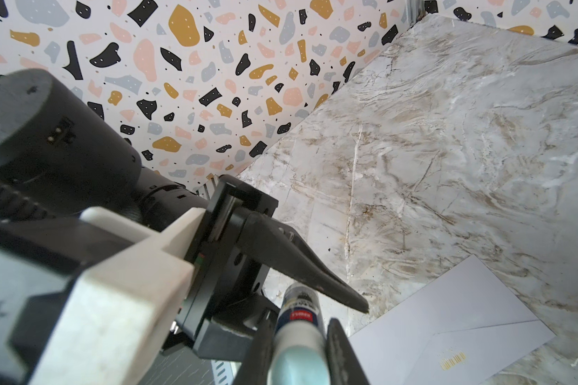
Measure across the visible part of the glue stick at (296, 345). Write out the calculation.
True span ~ 1.7 cm
Edges: (273, 345), (324, 345)
Apparent span = 324 - 273 = 51 px
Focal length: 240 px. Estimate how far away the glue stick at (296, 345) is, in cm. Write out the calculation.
Depth = focal length * true span / apparent span = 240 * 1.7 / 51 = 8.0 cm
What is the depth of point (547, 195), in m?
0.335
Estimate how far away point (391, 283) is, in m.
0.369
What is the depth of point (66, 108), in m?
0.115
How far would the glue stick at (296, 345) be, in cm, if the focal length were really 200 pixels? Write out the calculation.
Depth = focal length * true span / apparent span = 200 * 1.7 / 51 = 6.7 cm
